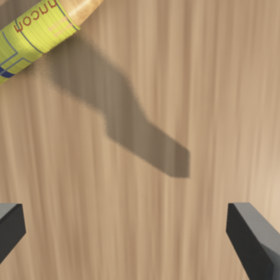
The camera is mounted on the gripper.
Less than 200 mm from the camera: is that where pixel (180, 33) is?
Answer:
yes
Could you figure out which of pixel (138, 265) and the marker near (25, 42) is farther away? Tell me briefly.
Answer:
pixel (138, 265)
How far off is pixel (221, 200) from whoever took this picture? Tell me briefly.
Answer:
Its depth is about 123 mm.
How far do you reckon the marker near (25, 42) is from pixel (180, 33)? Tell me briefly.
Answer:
Somewhere around 65 mm.
